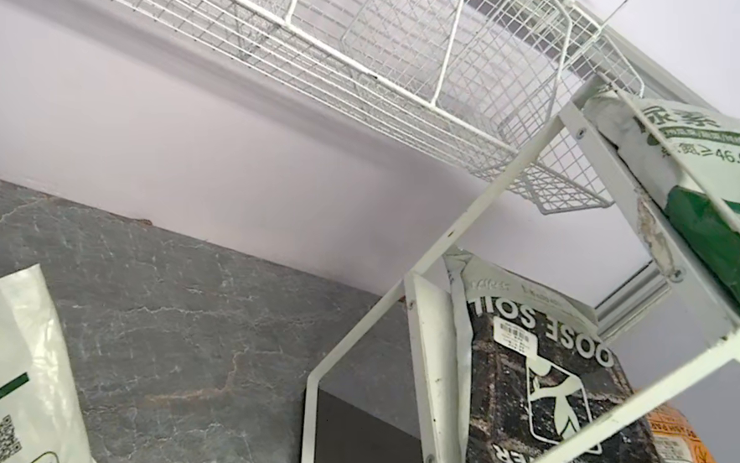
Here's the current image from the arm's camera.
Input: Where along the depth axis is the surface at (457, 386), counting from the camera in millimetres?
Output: 414
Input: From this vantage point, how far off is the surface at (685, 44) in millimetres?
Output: 623
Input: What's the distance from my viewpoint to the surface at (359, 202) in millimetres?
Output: 660
